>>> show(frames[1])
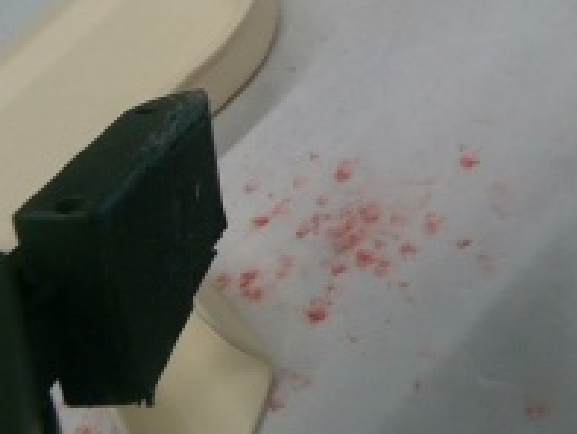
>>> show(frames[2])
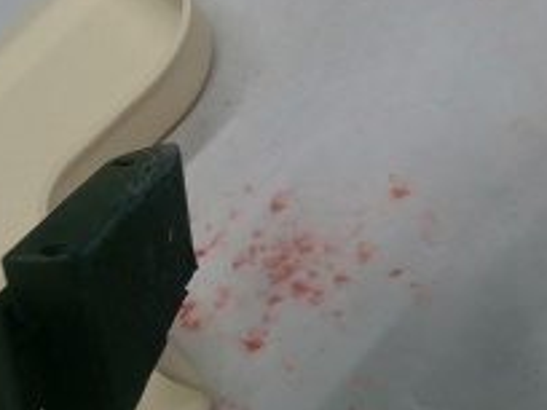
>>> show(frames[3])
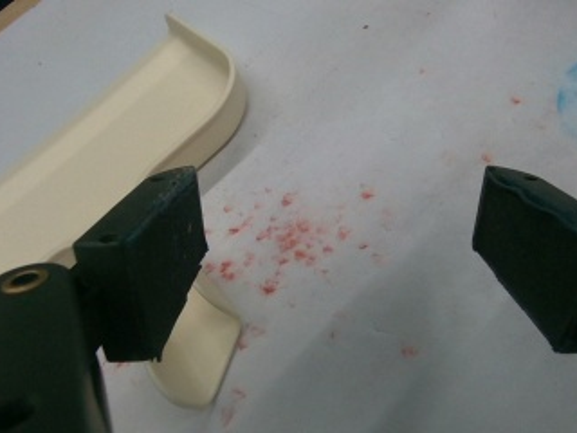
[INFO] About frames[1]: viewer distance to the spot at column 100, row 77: 22 centimetres
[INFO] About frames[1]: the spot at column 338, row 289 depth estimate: 15 centimetres
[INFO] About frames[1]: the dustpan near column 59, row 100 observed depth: 22 centimetres
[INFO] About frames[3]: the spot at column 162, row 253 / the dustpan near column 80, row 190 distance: 14 centimetres
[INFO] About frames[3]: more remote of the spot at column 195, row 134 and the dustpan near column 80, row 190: The dustpan near column 80, row 190
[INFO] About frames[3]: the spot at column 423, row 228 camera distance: 14 centimetres
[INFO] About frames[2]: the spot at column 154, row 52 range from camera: 20 centimetres
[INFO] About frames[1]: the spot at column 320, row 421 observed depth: 14 centimetres
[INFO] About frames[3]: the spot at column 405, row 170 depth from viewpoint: 15 centimetres
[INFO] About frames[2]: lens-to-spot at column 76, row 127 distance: 20 centimetres
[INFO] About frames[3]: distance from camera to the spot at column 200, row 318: 14 centimetres
